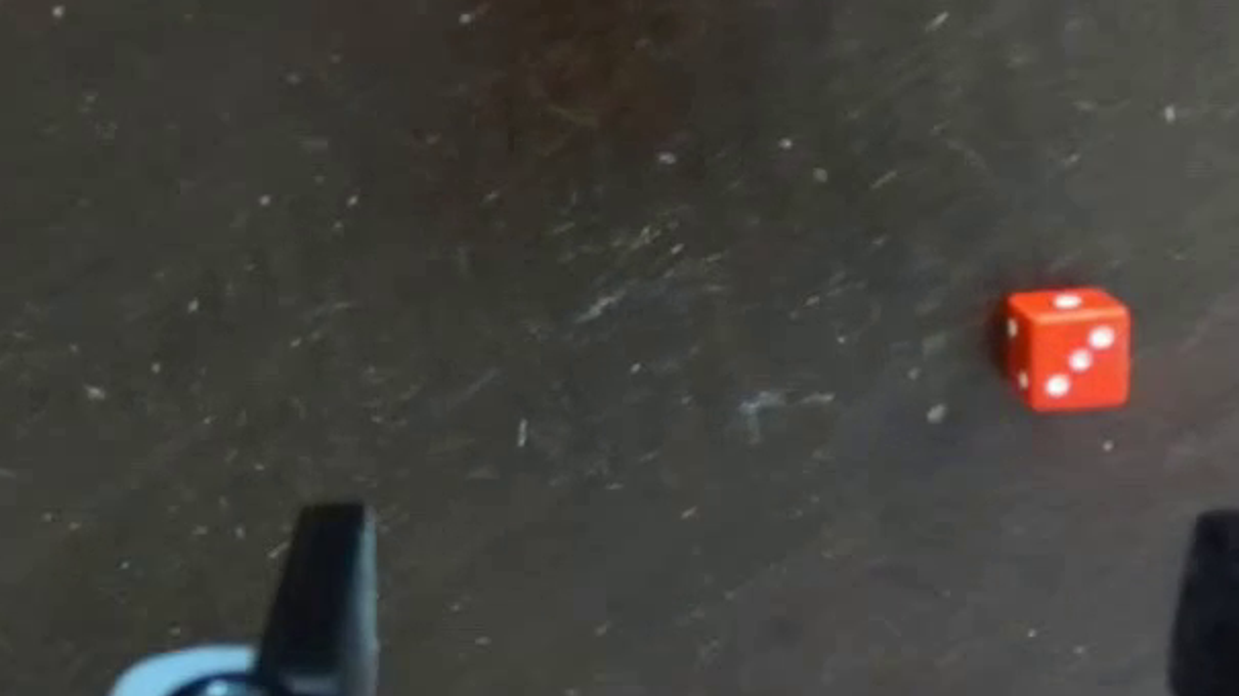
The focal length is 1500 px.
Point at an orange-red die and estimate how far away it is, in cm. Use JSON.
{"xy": [1072, 320], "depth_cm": 23.7}
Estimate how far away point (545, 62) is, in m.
0.242
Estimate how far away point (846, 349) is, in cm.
25.4
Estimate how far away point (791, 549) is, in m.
0.266
